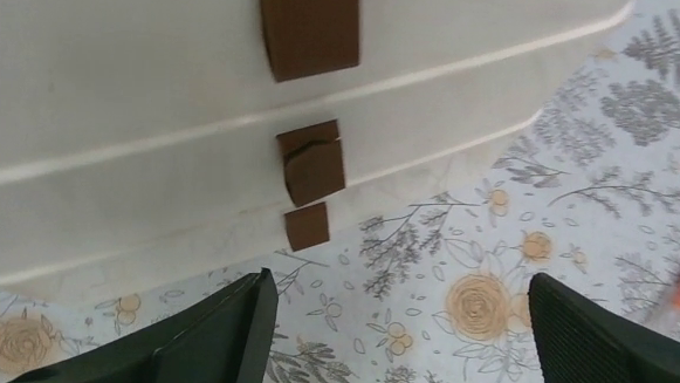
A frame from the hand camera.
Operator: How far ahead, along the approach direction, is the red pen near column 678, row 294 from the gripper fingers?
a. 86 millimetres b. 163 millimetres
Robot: a
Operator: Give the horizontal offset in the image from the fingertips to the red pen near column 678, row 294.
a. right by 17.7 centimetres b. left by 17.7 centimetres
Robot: a
